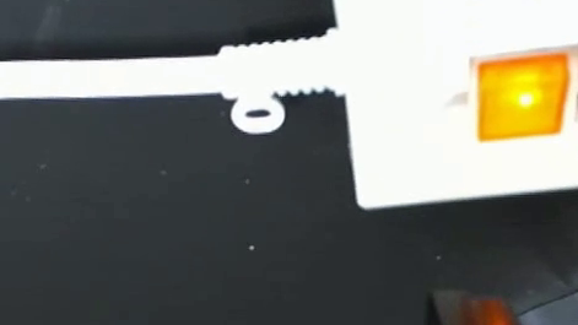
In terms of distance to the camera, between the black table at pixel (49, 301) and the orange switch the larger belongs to the black table.
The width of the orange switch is 2.0 centimetres.
